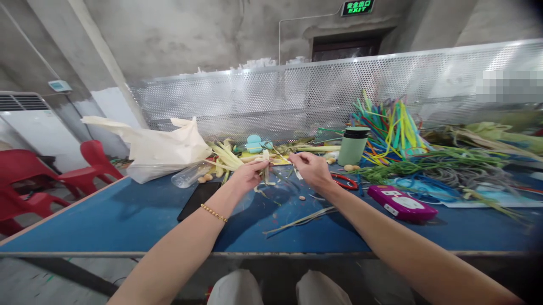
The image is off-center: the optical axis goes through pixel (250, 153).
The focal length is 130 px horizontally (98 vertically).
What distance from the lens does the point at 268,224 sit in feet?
0.91

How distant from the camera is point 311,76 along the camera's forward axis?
64.9 centimetres

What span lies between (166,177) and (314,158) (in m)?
0.57

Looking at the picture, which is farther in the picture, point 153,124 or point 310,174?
point 153,124

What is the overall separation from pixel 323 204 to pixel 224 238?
0.810ft

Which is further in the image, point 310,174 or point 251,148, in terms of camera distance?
point 251,148

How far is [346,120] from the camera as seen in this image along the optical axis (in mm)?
674

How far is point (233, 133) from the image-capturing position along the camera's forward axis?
88.7 cm

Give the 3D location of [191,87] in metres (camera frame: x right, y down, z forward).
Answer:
(-0.281, -0.415, 0.626)

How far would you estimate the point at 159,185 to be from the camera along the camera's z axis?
0.49 m

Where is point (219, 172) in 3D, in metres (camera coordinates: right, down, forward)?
(-0.117, 0.093, 0.498)

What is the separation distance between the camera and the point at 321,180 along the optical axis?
0.828 ft

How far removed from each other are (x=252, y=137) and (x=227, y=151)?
0.847 feet

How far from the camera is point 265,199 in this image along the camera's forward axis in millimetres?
351

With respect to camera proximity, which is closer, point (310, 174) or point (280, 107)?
point (310, 174)

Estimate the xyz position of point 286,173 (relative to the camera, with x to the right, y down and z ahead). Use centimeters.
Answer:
(13.1, 9.7, 48.6)

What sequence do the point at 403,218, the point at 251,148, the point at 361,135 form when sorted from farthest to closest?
the point at 251,148 → the point at 361,135 → the point at 403,218

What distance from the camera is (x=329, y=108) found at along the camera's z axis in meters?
0.67

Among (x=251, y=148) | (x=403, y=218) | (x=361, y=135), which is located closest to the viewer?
(x=403, y=218)

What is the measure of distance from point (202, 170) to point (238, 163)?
171mm

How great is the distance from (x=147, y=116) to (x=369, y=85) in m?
1.10

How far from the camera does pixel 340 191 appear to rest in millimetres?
239

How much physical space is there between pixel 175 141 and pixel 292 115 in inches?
26.07
